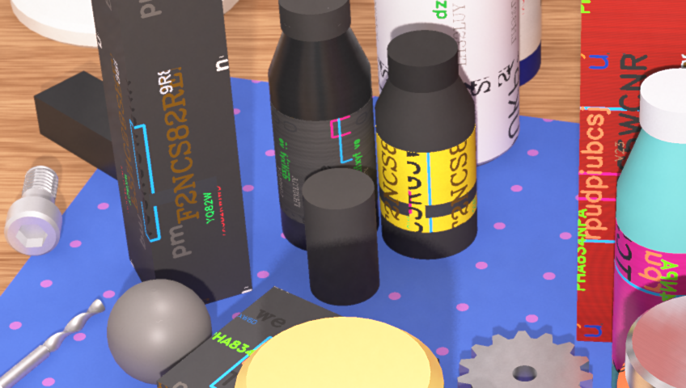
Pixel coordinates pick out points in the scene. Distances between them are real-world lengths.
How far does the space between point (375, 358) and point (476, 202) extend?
0.846ft

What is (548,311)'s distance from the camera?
0.831m

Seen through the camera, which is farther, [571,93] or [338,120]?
[571,93]

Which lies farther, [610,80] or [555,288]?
[555,288]

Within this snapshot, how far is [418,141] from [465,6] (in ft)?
0.244

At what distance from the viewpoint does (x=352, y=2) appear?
105.9 centimetres

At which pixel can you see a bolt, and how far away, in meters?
(35, 214), 0.870 meters

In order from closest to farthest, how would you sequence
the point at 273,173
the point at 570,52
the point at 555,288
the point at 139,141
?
the point at 139,141
the point at 555,288
the point at 273,173
the point at 570,52

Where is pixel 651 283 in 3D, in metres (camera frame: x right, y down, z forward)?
(0.115, 0.033, 0.733)

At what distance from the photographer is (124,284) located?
34.00 inches

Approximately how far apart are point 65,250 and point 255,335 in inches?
5.54

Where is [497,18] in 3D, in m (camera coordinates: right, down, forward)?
(0.069, -0.079, 0.878)

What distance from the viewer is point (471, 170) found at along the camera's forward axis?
852 millimetres

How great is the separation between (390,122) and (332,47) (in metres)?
0.041

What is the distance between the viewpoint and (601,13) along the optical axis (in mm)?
723

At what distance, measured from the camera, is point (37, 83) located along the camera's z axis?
3.309 ft

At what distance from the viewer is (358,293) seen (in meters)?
0.840

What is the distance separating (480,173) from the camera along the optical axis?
3.012 feet
